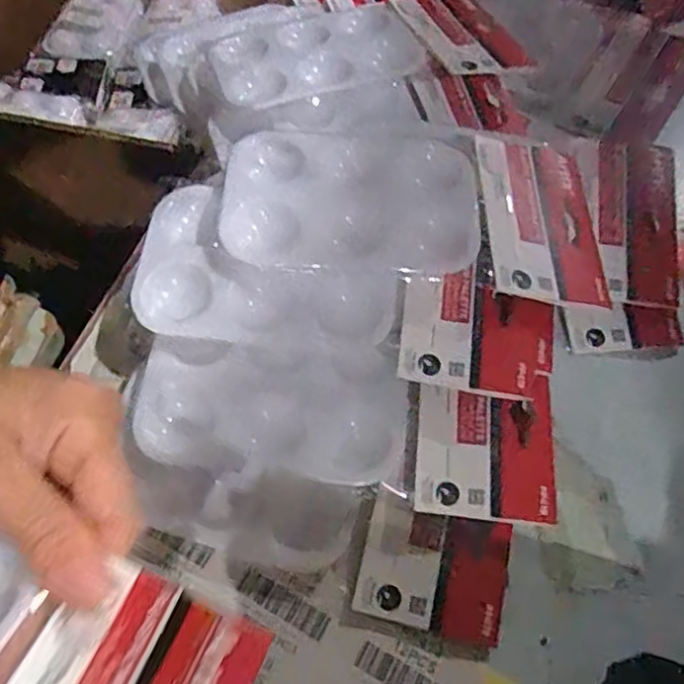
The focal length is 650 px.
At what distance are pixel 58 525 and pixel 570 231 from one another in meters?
0.272

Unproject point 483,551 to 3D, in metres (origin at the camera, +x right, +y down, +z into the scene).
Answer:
(0.063, 0.093, 0.292)

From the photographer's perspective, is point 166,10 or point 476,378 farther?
point 166,10

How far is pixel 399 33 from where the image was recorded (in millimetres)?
418

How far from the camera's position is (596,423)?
0.337 m

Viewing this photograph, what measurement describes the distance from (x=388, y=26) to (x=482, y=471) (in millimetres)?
294

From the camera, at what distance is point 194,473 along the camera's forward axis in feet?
0.969

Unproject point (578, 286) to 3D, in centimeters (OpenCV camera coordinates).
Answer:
(11.7, -2.8, 32.2)

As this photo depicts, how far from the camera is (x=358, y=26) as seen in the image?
0.418 m

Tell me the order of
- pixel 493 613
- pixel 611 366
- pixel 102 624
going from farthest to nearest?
pixel 611 366 → pixel 493 613 → pixel 102 624

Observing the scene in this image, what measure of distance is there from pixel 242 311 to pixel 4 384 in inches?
4.86

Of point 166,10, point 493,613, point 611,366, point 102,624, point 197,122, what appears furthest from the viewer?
point 166,10

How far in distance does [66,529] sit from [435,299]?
0.186 meters

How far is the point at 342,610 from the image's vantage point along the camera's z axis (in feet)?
0.936

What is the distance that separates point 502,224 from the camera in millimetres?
322

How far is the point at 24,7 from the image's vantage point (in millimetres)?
895

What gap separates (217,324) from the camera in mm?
305

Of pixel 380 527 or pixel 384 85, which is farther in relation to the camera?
pixel 384 85

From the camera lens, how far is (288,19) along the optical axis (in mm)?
427

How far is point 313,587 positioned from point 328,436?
66 mm

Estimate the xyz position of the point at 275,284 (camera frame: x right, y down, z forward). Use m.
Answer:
(-0.031, -0.027, 0.308)

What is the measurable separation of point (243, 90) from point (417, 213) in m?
0.134

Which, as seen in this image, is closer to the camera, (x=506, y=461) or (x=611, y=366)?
(x=506, y=461)
